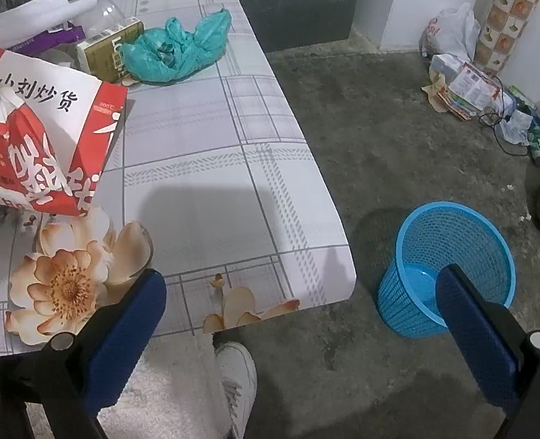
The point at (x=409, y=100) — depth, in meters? Depth: 1.104 m.
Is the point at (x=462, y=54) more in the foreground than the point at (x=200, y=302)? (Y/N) N
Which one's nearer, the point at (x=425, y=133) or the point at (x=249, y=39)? Going with the point at (x=249, y=39).
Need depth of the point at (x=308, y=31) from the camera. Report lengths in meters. That's 1.198 m.
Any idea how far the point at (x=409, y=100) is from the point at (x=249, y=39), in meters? About 0.935 m, straight-line.
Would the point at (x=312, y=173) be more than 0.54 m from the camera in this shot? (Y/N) N
